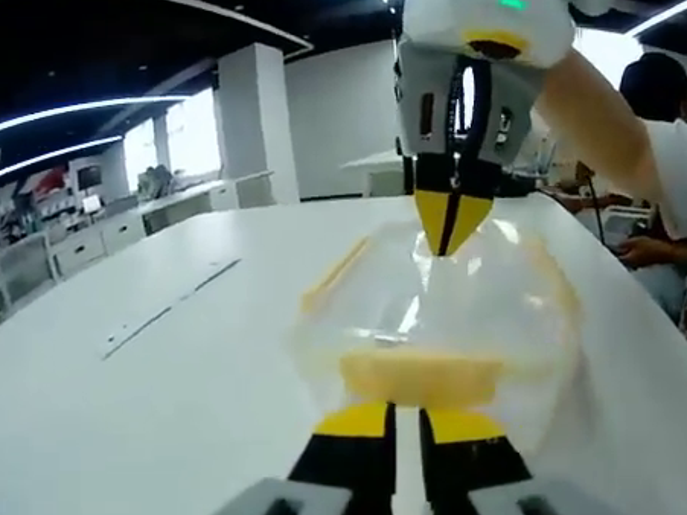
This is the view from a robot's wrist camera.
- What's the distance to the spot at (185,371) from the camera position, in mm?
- 247 mm.
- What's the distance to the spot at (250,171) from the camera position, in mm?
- 4405 mm.
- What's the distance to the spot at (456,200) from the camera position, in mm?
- 173 mm.
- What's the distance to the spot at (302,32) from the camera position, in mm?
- 3873 mm.
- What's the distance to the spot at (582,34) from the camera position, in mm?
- 2900 mm.
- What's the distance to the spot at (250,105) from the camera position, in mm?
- 4008 mm.
